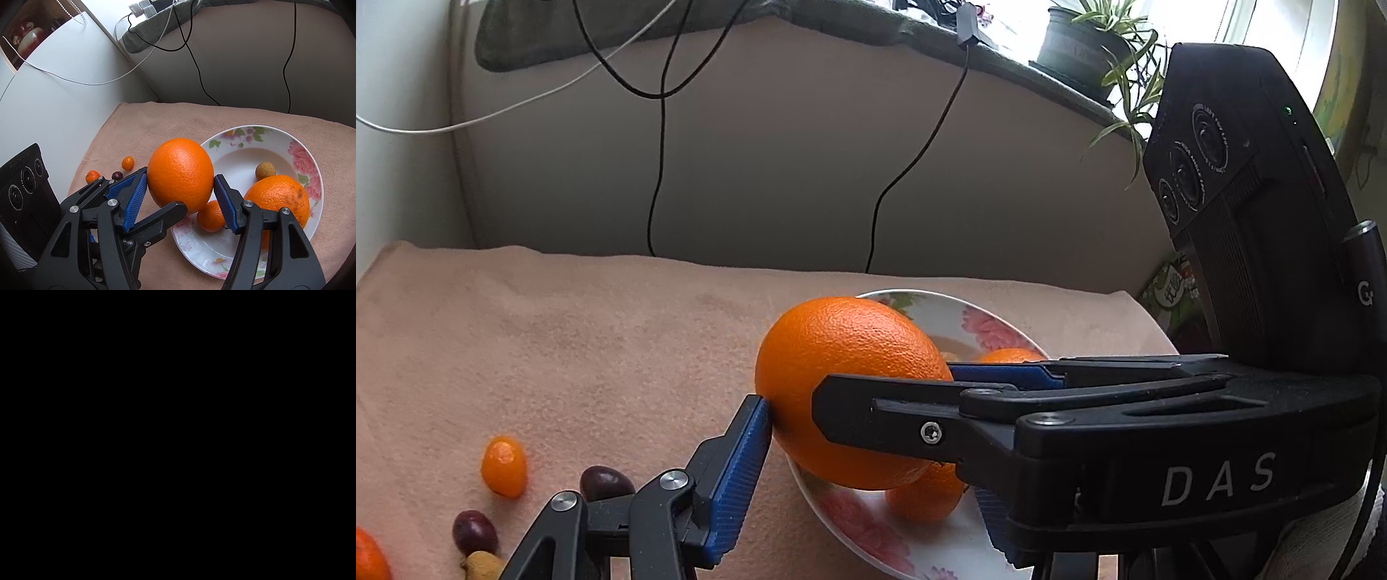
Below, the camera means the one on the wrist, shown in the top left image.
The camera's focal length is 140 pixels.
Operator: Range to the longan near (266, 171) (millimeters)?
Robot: Approximately 124 mm.
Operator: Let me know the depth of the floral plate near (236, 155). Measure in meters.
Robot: Estimated at 0.162 m.
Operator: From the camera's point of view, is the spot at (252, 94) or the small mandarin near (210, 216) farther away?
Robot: The spot at (252, 94) is further.
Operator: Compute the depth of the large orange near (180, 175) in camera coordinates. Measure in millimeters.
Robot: It's roughly 100 mm from the lens.
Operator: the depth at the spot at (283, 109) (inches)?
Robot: Depth: 11.3 in.
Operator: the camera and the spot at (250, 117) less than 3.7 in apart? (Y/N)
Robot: N
